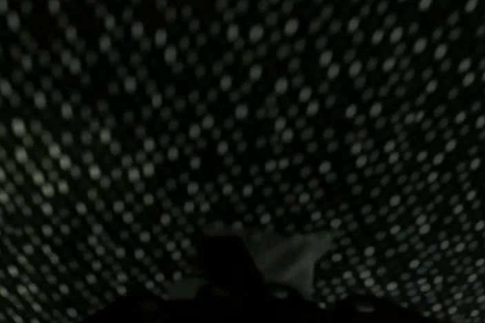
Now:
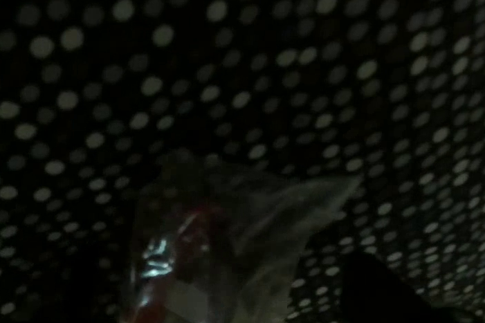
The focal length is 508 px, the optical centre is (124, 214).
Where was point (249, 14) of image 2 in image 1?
[241, 149]
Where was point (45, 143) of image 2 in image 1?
[139, 221]
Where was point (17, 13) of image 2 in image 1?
[122, 162]
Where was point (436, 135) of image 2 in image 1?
[391, 200]
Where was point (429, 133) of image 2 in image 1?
[385, 200]
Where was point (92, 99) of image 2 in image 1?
[162, 197]
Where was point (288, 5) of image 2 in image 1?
[263, 142]
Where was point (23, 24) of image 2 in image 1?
[125, 166]
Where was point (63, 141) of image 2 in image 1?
[148, 219]
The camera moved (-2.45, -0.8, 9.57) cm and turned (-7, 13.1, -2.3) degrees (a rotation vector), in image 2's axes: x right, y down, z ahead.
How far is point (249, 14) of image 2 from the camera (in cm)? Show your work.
Same point in image 1: (241, 149)
Lens distortion: small
Corrected for the turn = (241, 149) rotated by (7, -13.1, 2.3) degrees = (128, 89)
Disparity in x = 128 − 249 = -121 px
Pixels from centre = 128 − 124 = 4 px
Depth = (focal length × move right − pixels from centre × move ahead) / disparity = (508 × (-2.45) − 4 × 9.57) / (-121) = (-1244.6 − 38.28) / (-121) = -1282.88 / (-121) = 10.6 cm
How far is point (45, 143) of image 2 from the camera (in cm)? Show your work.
Same point in image 1: (139, 221)
Lens distortion: small
Corrected for the turn = (139, 221) rotated by (7, -13.1, 2.3) degrees = (22, 156)
Disparity in x = 22 − 45 = -23 px
Pixels from centre = 22 − 124 = -102 px
Depth = (focal length × move right − pixels from centre × move ahead) / disparity = (508 × (-2.45) − (-102) × 9.57) / (-23) = (-1244.6 − (-976.14)) / (-23) = -268.46 / (-23) = 11.7 cm
